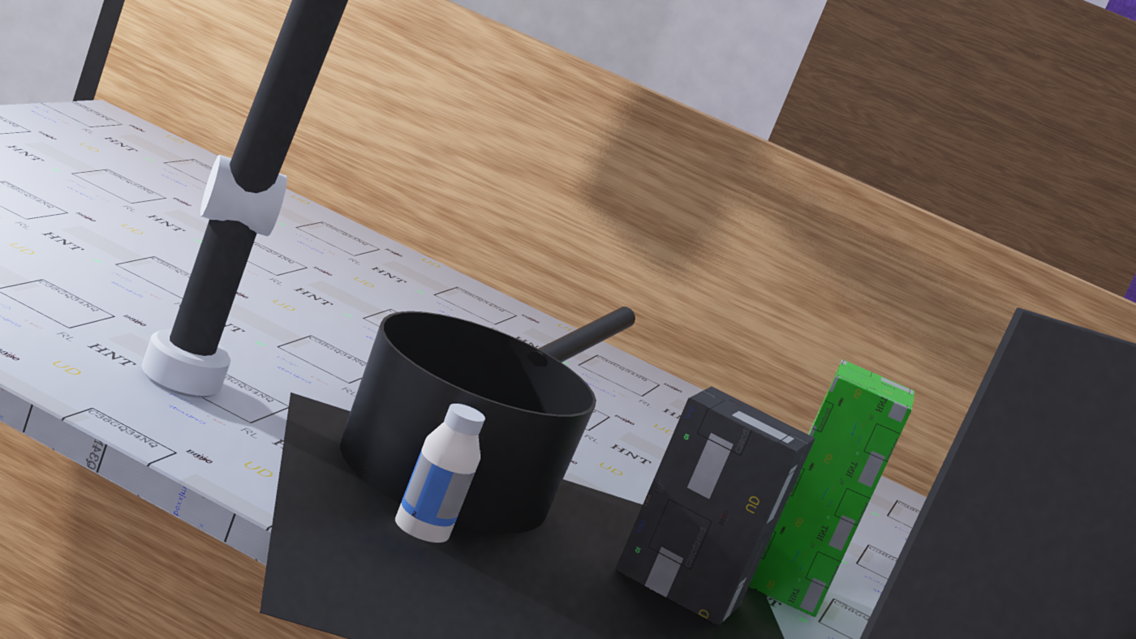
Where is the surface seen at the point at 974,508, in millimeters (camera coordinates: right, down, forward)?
(280, 130, 1239)

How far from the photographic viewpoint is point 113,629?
2487 mm

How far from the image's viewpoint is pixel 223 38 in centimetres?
230.1

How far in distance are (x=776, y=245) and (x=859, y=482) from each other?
0.573 metres

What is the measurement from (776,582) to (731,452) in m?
0.184

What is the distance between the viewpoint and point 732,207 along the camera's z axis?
6.942 feet

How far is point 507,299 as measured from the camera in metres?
2.207

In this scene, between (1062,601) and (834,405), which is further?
(834,405)

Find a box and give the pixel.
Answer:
(714, 503)

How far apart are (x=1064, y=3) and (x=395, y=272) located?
185.7cm

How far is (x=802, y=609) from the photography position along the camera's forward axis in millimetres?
1614

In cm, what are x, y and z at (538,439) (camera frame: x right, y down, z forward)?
(-2.5, 10.0, 149.8)

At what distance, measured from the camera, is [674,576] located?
4.998 ft

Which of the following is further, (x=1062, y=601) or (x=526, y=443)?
(x=526, y=443)

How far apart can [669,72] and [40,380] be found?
3.474 metres

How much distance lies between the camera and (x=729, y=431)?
1490 mm

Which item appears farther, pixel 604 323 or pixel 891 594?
pixel 604 323

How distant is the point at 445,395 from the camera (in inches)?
57.99
